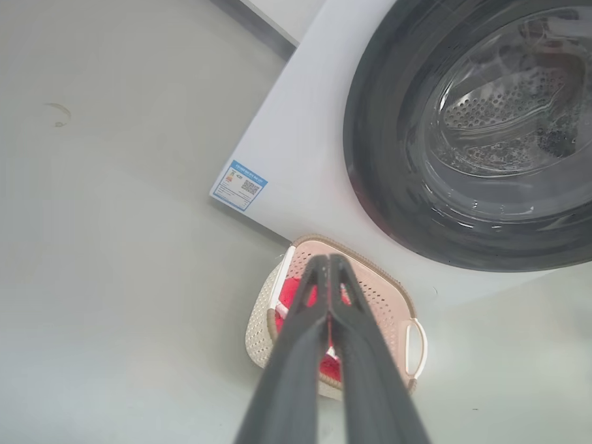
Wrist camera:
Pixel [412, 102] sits 387 mm from the camera.
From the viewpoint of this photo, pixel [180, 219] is 633 mm away.
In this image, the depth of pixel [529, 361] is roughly 1042 mm.
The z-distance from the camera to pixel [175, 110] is 766 mm.
